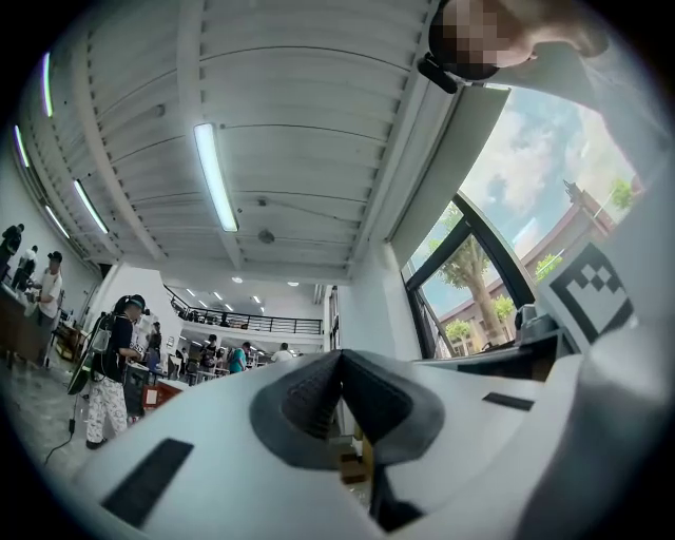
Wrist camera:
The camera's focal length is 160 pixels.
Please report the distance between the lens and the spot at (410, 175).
1.26m
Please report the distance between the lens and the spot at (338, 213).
1.94m
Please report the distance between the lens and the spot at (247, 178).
1.46m
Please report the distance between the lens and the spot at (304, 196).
1.72m
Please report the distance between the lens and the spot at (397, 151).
1.18m
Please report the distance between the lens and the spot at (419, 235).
1.31m
